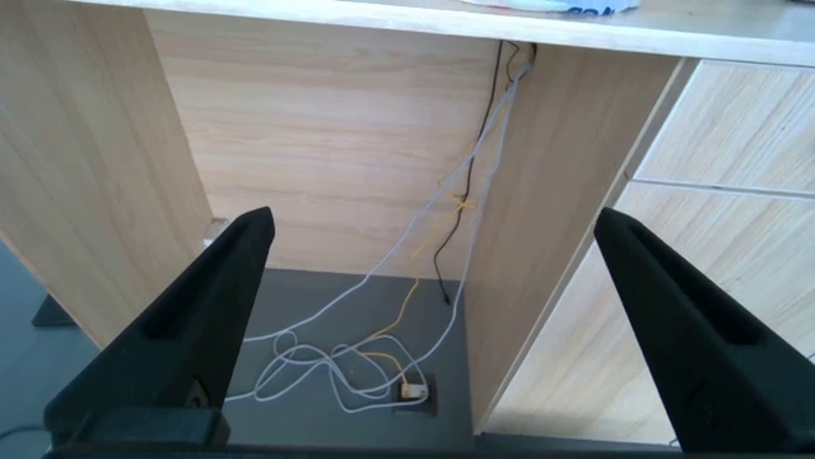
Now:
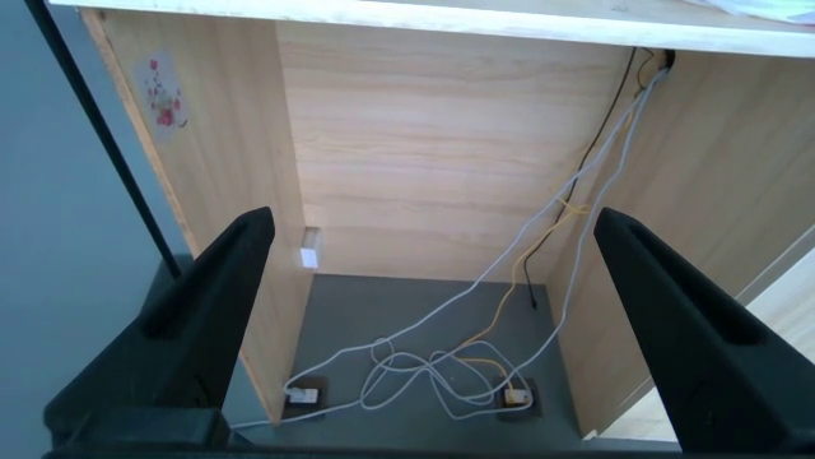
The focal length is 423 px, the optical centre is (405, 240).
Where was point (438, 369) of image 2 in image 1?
[337, 362]
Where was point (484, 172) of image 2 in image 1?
[379, 165]
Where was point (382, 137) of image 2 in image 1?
[271, 127]
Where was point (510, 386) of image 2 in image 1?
[404, 381]
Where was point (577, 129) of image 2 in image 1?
[463, 123]
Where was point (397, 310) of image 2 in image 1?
[309, 302]
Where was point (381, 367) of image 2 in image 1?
[280, 359]
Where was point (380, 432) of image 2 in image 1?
[270, 421]
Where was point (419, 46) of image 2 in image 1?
[288, 36]
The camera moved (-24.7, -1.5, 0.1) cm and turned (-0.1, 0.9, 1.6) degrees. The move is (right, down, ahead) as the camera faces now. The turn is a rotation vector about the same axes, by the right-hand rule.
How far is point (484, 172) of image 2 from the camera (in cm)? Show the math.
Match in image 1: (379, 165)
Lens distortion: small
Corrected for the turn = (379, 165) rotated by (0.1, -0.9, -1.6) degrees = (370, 165)
Shift in x = 370 - 484 = -114 px
Pixels from centre = 370 - 405 = -35 px
Depth = (focal length × move right - pixels from centre × move ahead) / shift = (423 × (-24.7) - (-35) × 0.1) / (-114) = (-10448.1 - (-3.5)) / (-114) = -10444.6 / (-114) = 91.6 cm
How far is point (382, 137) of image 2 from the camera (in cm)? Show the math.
Match in image 1: (271, 127)
Lens distortion: small
Corrected for the turn = (271, 127) rotated by (0.1, -0.9, -1.6) degrees = (260, 130)
Shift in x = 260 - 382 = -122 px
Pixels from centre = 260 - 405 = -145 px
Depth = (focal length × move right - pixels from centre × move ahead) / shift = (423 × (-24.7) - (-145) × 0.1) / (-122) = (-10448.1 - (-14.5)) / (-122) = -10433.6 / (-122) = 85.5 cm
